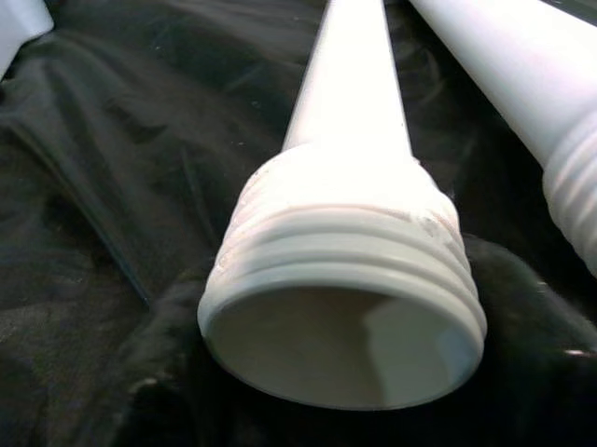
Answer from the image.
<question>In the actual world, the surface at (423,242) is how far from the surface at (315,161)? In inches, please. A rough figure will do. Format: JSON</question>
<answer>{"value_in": 1}</answer>
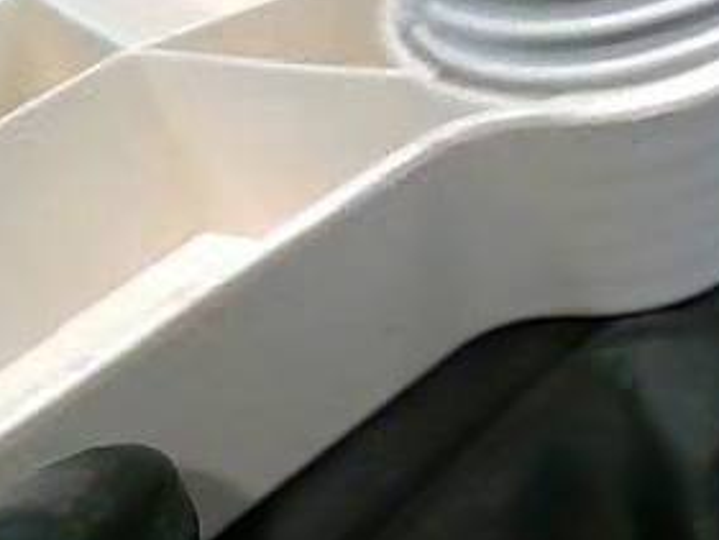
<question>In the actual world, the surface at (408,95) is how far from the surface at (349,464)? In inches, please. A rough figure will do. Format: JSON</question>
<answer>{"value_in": 2}</answer>
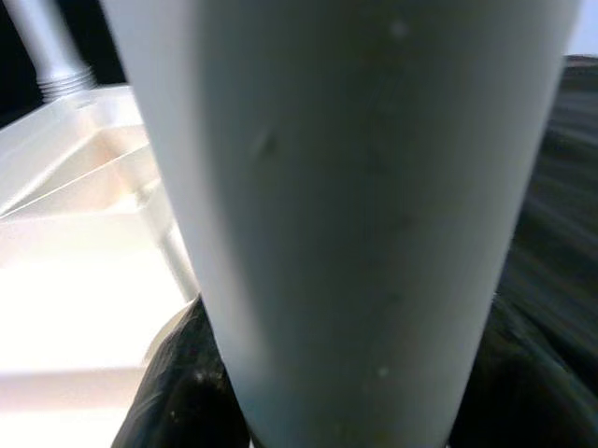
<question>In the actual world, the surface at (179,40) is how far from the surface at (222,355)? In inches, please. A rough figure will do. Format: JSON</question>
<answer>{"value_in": 2}</answer>
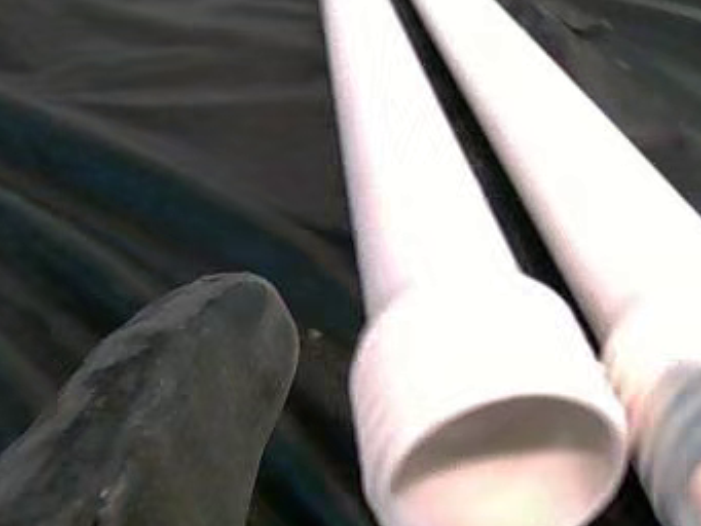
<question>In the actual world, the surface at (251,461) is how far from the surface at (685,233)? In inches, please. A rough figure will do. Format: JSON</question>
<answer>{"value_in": 4}</answer>
